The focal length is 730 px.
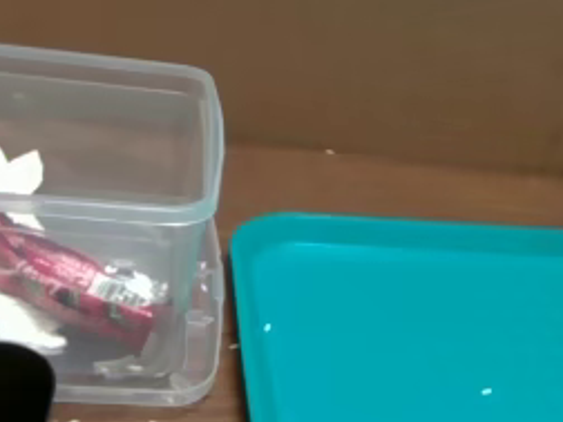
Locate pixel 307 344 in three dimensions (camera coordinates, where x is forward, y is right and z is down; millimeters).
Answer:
(387, 13, 72)

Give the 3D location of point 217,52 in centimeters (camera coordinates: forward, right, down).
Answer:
(58.2, -5.1, -12.6)

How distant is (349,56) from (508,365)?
29.4 cm

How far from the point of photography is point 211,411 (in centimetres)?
33.6

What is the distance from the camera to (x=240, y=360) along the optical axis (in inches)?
14.62

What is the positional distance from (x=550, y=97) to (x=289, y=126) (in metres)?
0.222

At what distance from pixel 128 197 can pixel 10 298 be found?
0.168 meters

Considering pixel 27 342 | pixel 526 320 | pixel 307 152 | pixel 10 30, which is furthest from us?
pixel 307 152

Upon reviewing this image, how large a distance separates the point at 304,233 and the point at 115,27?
232 mm

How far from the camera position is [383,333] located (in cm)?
40.5

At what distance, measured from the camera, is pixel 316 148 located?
628 millimetres

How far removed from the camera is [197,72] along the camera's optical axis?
433 mm

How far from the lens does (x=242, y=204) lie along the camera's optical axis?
0.520 m

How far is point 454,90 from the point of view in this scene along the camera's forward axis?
613mm

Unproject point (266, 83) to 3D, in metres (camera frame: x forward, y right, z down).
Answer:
(0.597, -0.012, -0.104)

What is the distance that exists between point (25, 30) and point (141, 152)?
0.618 ft

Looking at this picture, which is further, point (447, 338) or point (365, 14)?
point (365, 14)

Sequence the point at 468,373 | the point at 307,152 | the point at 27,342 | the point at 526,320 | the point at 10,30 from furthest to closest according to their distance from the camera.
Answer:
1. the point at 307,152
2. the point at 10,30
3. the point at 526,320
4. the point at 468,373
5. the point at 27,342

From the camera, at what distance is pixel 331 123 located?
619 millimetres

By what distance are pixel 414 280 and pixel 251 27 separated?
0.245 metres

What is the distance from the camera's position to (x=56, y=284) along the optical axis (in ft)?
0.983

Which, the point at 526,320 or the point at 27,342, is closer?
the point at 27,342

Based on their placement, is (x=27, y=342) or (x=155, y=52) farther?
(x=155, y=52)
